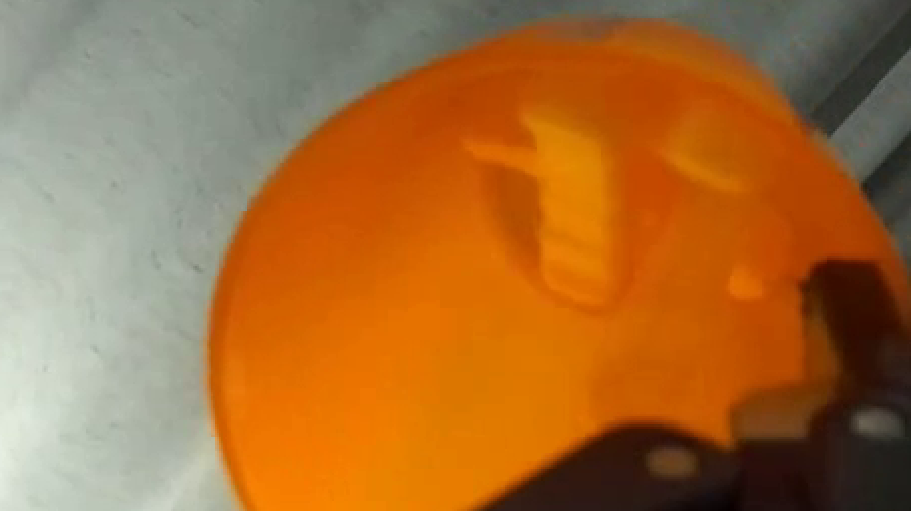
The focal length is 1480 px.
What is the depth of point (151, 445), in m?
1.498
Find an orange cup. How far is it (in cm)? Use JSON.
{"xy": [533, 240], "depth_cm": 19.8}
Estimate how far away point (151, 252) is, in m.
1.545
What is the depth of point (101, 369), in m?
1.540
